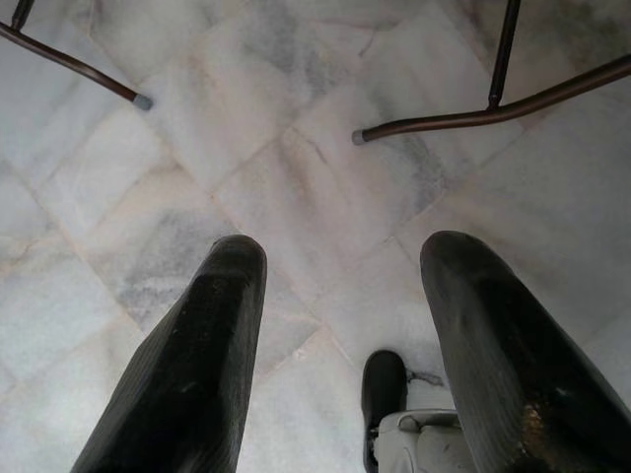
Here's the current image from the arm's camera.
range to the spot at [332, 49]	76cm
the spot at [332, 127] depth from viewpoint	73cm
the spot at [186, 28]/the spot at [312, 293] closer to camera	The spot at [312, 293]
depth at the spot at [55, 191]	76cm
